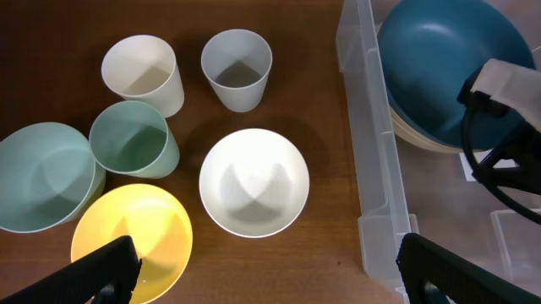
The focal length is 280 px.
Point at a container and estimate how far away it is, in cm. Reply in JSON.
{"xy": [418, 195], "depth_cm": 34.7}
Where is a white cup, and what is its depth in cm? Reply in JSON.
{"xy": [139, 67], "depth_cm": 33.5}
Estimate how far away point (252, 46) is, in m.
0.32
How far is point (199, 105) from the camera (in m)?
0.37
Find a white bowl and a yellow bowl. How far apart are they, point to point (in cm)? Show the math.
White bowl: pixel (254, 178), depth ≈ 34.5 cm
Yellow bowl: pixel (138, 211), depth ≈ 32.5 cm
Offset across the image ≈ 14.3 cm
Depth offset = 34.5 - 32.5 = 2.0 cm
Distance = √(offset across the image² + depth offset²) = √(14.3² + 2.0²) = 14.4 cm
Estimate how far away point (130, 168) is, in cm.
32.5
